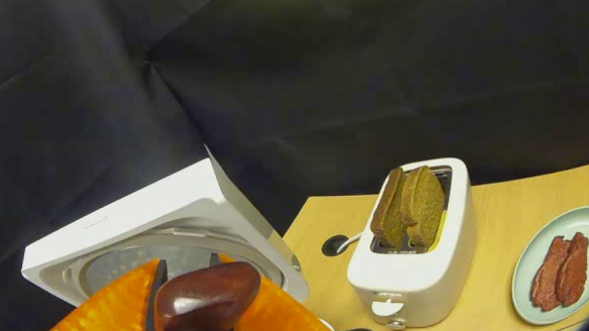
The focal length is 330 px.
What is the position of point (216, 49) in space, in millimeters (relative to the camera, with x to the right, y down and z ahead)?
(-146, -259, 587)

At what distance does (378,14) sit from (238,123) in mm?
415

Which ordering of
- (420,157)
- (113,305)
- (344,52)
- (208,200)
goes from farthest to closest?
(420,157)
(344,52)
(208,200)
(113,305)

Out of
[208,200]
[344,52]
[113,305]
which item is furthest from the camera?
[344,52]

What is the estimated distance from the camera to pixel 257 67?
57.4 cm

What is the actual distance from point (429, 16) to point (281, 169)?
0.48 metres

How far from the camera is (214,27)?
54.7 centimetres

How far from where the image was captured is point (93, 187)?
0.77 metres

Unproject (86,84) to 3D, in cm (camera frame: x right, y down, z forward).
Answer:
(-54.3, -24.0, 69.5)

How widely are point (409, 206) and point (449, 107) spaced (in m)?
0.23

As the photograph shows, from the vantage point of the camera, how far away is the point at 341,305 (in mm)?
482

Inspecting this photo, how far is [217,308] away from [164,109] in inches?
30.91

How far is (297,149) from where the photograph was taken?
26.54 inches

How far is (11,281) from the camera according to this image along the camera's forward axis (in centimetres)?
62.9

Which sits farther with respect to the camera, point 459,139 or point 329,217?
point 329,217

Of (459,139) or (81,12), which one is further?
(81,12)

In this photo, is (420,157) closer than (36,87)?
Yes

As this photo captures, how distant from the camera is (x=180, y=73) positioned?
683 mm

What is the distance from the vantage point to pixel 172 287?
0.298ft

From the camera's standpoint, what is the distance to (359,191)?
66.5cm

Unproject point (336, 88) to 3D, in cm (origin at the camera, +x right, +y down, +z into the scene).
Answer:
(7.5, -14.2, 53.0)

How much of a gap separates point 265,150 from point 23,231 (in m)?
0.72
